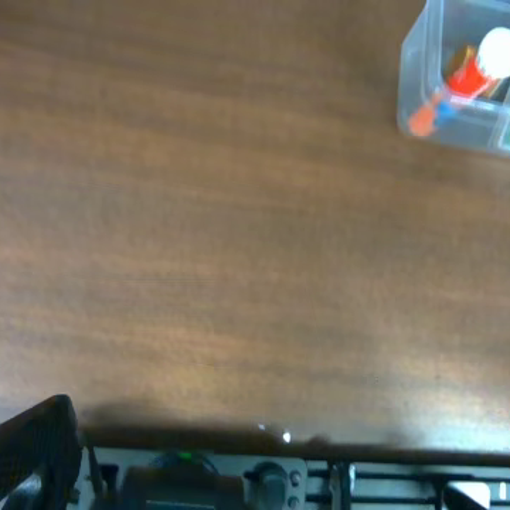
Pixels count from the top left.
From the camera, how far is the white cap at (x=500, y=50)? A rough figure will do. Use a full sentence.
From the viewpoint of this photo, the white cap at (x=500, y=50) is 336 mm away.
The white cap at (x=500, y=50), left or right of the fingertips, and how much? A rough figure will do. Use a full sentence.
The sideways correction needed to align the end effector with the white cap at (x=500, y=50) is 144 mm to the right.
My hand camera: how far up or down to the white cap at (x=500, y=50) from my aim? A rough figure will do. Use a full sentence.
In the wrist view, the vertical jog that puts the tool tip in line with the white cap at (x=500, y=50) is 60 mm up.
